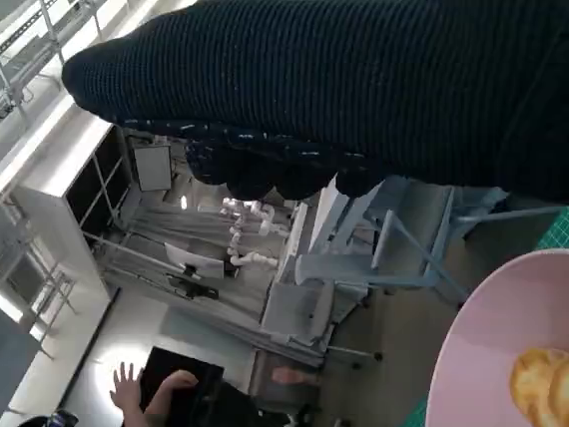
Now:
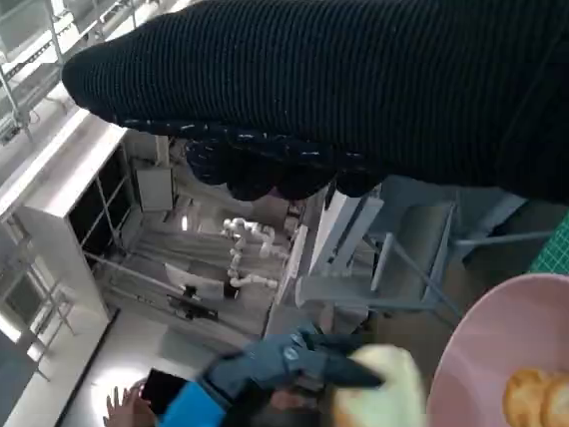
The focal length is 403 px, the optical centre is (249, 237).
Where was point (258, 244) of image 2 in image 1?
[257, 223]
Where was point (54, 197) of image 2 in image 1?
[51, 176]
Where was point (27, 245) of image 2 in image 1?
[25, 226]
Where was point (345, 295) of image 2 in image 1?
[345, 273]
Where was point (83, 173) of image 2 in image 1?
[79, 151]
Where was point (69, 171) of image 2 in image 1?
[65, 150]
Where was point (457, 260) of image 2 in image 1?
[458, 237]
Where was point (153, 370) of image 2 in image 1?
[154, 348]
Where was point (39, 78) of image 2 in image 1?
[31, 54]
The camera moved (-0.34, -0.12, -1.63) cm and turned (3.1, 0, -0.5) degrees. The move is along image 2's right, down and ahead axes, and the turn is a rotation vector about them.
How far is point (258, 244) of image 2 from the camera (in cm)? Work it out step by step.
In image 1: (257, 223)
Lens distortion: small
With the camera's turn undone = (257, 223) rotated by (-3.1, 0, 0.5) degrees = (257, 245)
Parallax in x = 257 − 258 = -1 px, too small to triangulate
Depth ≈ 427.7 cm
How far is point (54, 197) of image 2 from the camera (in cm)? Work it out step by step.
In image 1: (51, 176)
Lens distortion: small
With the camera's turn undone = (51, 176) rotated by (-3.1, 0, 0.5) degrees = (53, 196)
Parallax in x = 53 − 54 = -1 px, too small to triangulate
Depth ≈ 325.5 cm
